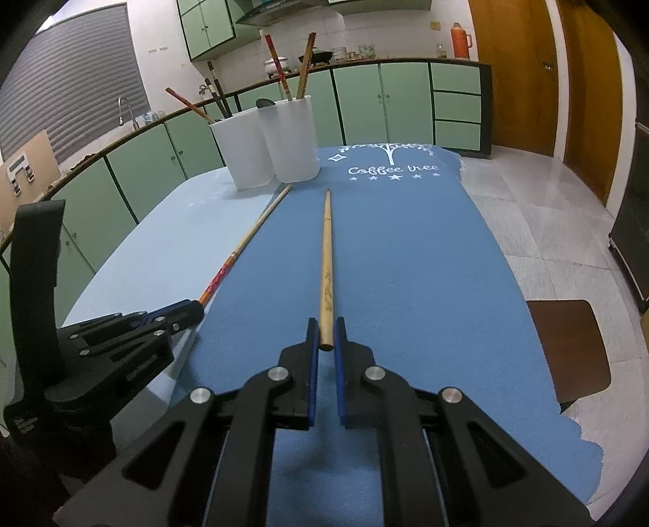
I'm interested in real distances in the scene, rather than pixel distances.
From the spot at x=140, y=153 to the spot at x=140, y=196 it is 11 in.
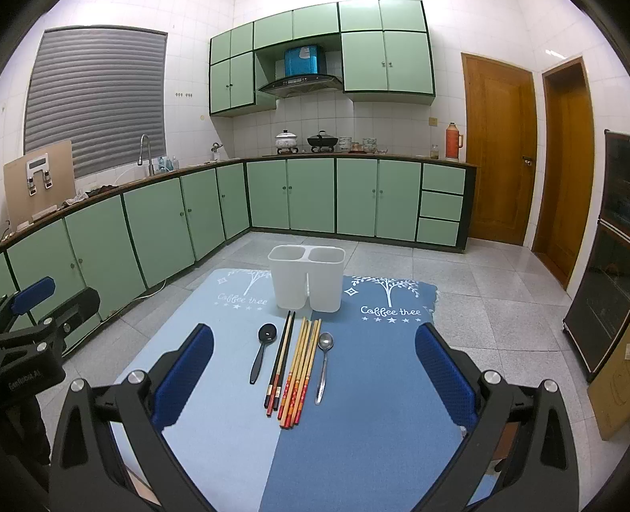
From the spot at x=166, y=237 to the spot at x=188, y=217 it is 10 in.
